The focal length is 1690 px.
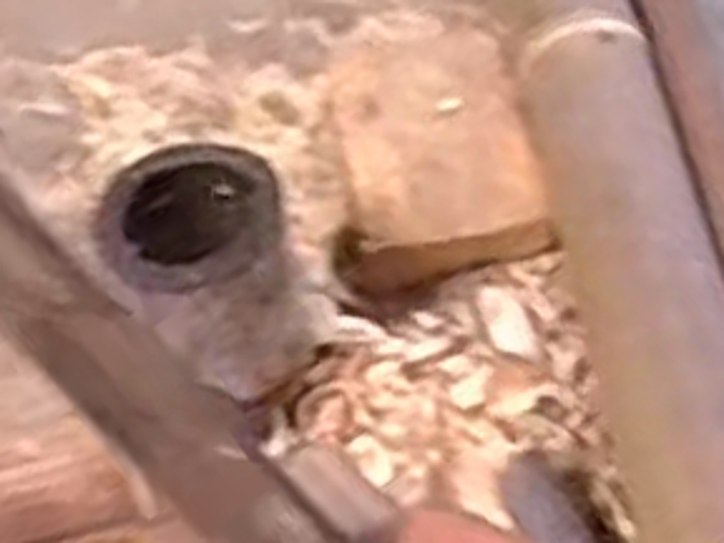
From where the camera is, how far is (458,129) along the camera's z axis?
0.990 m

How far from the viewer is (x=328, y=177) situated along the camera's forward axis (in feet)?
3.386

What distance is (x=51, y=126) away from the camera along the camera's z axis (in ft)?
3.568

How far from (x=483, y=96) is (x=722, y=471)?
316mm

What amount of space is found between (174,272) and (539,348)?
221 millimetres

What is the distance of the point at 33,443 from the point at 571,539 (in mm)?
266

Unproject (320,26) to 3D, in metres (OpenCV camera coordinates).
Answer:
(-0.026, -0.160, 1.122)

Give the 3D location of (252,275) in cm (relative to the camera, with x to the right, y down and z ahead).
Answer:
(-5.4, 0.2, 85.7)

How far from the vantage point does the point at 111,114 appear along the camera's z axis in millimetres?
1088

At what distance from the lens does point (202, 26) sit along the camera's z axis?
1127mm

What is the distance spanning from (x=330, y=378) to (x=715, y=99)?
269 mm

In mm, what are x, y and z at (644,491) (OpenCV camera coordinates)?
(136, 106, 804)

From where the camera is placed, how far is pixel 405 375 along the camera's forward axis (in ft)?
3.072

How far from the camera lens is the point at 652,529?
79.3 cm

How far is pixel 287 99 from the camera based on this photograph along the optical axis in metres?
1.086

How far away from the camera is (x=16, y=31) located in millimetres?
1139
